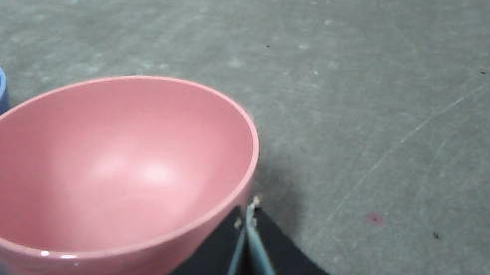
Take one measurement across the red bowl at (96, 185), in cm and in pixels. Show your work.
Real size ~ 14.7 cm
Opposite edges: (5, 264), (205, 87)
Size in pixels = sqrt((205 - 5)**2 + (264 - 87)**2) = 267 px
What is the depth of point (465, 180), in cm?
32.0
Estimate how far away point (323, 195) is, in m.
0.307
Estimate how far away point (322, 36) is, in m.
0.526
